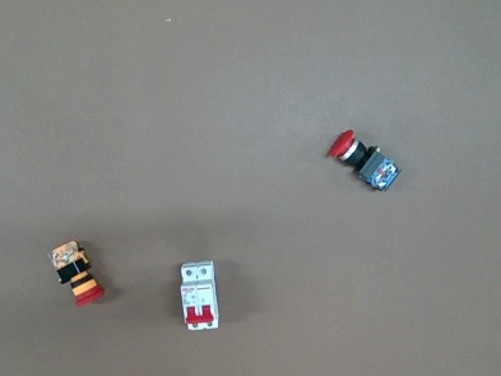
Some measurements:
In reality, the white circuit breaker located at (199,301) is 3.9 cm wide.
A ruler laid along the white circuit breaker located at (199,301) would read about 7.5 cm.
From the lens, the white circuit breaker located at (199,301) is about 56.4 cm away.
